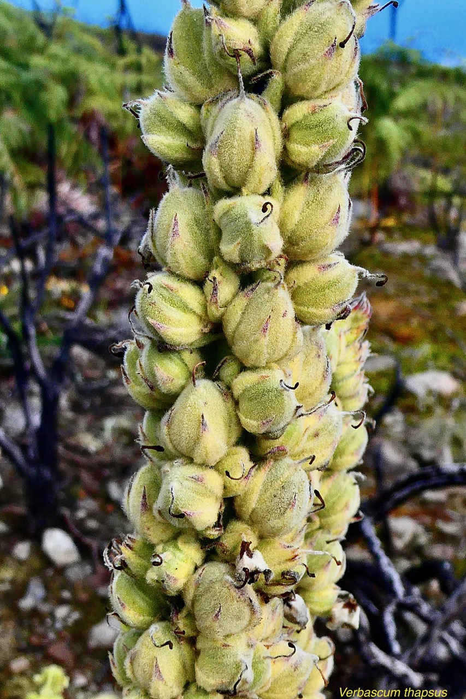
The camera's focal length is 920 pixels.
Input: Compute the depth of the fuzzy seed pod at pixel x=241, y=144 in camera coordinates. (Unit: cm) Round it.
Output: Roughly 9 centimeters from the viewpoint.
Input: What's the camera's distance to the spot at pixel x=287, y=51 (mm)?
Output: Maybe 92 millimeters.
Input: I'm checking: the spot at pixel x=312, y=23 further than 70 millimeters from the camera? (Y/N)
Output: Y
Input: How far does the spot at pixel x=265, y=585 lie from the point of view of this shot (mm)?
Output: It's roughly 94 millimeters from the lens.
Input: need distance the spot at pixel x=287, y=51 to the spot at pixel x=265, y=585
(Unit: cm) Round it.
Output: Around 5 centimeters.
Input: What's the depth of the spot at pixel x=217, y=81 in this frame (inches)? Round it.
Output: 4 inches or so.
